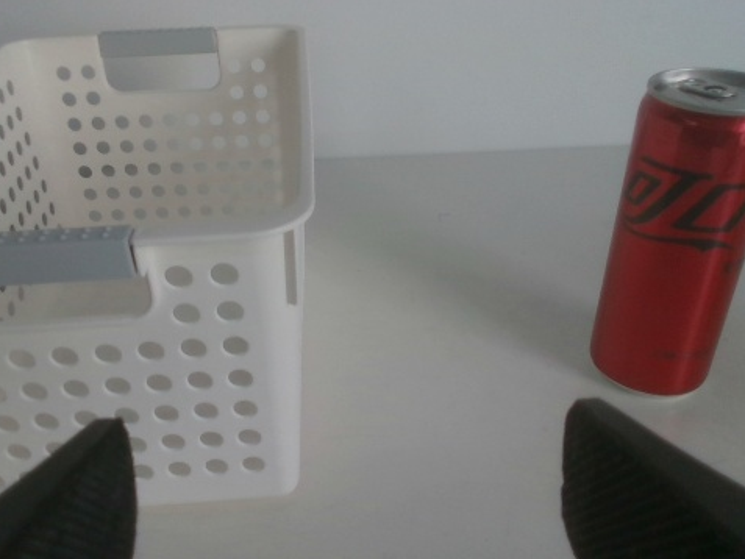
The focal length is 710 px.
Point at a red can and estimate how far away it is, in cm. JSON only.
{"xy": [691, 231], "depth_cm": 28.9}
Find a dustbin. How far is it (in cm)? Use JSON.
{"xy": [83, 278], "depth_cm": 22.7}
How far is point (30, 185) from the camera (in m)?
0.442
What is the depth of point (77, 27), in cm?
56.5
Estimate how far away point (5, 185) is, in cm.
41.0
